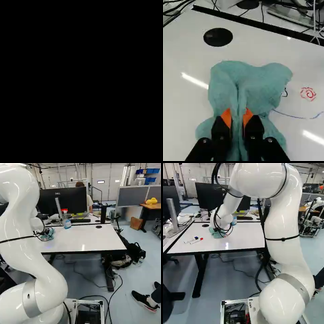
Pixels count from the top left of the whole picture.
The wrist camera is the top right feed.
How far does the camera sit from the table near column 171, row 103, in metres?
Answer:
0.235 metres
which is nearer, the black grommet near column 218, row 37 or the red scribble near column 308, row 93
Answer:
The red scribble
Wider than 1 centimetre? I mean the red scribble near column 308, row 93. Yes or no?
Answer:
Yes
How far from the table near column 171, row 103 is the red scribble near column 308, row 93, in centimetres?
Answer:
30.2 centimetres
